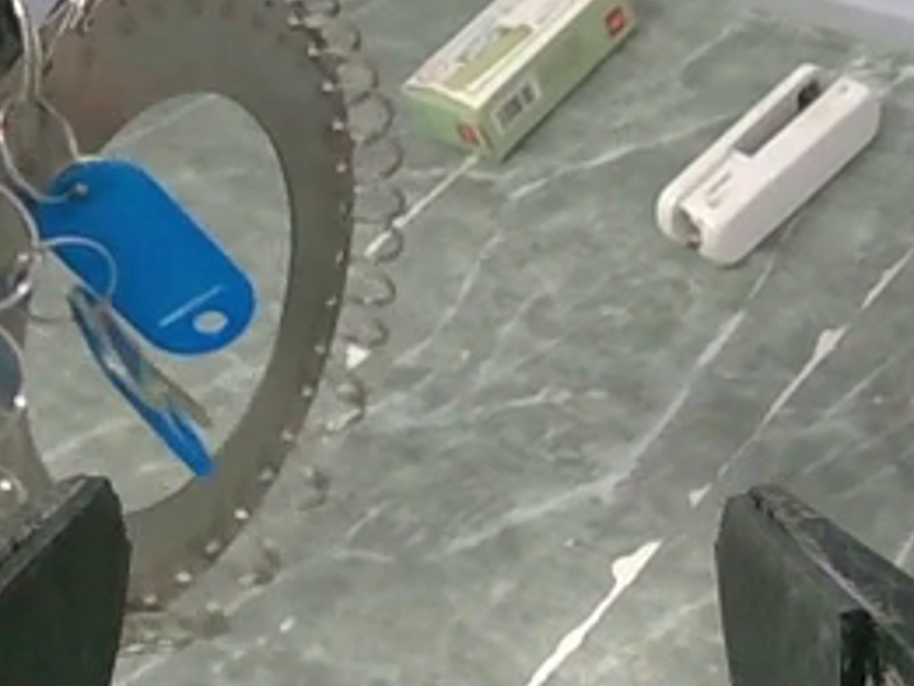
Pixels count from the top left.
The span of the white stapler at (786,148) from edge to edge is 4.4 centimetres.
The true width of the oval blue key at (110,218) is 2.0 centimetres.
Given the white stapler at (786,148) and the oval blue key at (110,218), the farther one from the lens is the white stapler.
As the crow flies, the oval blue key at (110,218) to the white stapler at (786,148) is 40.0 centimetres.
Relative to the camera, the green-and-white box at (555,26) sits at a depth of 67.4 centimetres.
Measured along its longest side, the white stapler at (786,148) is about 10.2 centimetres.
